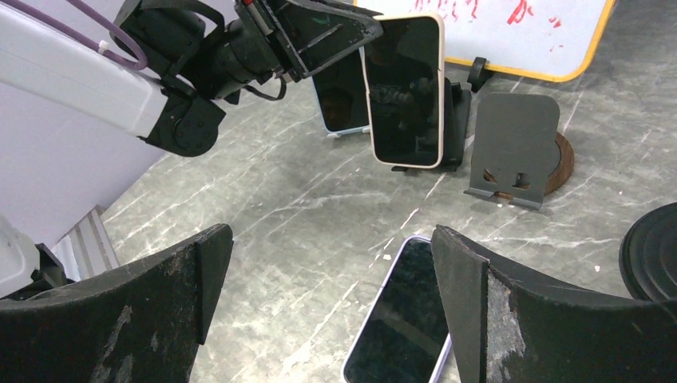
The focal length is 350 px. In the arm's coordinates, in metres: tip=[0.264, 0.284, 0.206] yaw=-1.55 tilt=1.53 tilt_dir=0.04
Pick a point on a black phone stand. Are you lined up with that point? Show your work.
Black phone stand: at (452, 159)
Spot straight below the gripper: (426, 341)
Error right in the picture ≈ 0.054 m
Error up in the picture ≈ 0.178 m
Picture right, in the arm's axes = (cos(yaw), sin(yaw)) = (cos(-1.55), sin(-1.55)) = (0.021, -1.000)
Picture up, in the arm's axes = (-sin(yaw), cos(yaw)) = (1.000, 0.021)
Move = error right × picture right + error up × picture up = 0.054 × (0.021, -1.000) + 0.178 × (1.000, 0.021) = (0.179, -0.050) m
Goal = tip + move = (0.264, 0.284) + (0.179, -0.050) = (0.443, 0.234) m
Length of the move = √(0.179² + (-0.050)²) = 0.186 m
Lined up (within 0.02 m)? 0.186 ≥ 0.02, so no
